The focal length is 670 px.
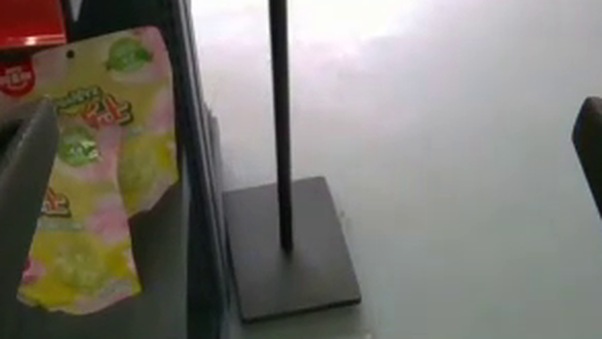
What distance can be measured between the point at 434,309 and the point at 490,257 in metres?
0.162

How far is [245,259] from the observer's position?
1216 mm

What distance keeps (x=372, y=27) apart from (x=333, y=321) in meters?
0.793

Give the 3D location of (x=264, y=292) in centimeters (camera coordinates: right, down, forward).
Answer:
(-6.4, 21.3, 118.2)

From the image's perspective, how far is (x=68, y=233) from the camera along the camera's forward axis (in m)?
0.580

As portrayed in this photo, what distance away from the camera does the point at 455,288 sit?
4.206 ft

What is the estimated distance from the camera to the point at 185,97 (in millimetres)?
771

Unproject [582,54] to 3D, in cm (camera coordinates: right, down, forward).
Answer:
(69.1, -28.3, 170.2)

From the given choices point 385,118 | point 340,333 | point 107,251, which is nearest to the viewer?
point 107,251

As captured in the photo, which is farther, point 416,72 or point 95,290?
point 416,72

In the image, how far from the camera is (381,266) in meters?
1.297

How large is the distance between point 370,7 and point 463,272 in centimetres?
76.3

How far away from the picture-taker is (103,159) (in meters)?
0.541

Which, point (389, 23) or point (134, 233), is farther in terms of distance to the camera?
point (389, 23)

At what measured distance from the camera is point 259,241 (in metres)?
1.238

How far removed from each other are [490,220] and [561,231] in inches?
5.53

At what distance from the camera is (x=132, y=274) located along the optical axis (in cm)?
63.6
